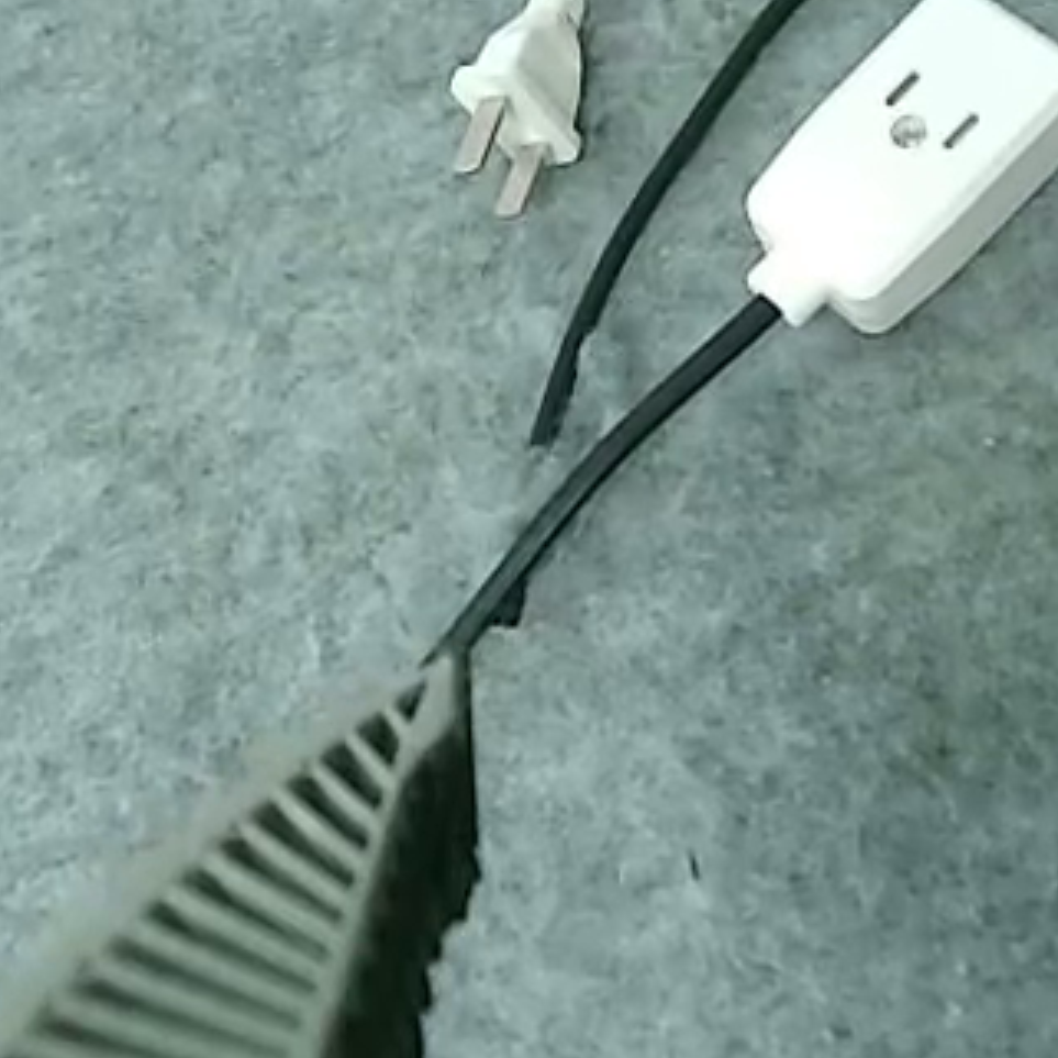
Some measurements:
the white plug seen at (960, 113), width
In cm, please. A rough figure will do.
About 3 cm
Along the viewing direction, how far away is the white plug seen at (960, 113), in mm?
About 228 mm
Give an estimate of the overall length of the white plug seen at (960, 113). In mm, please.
About 57 mm
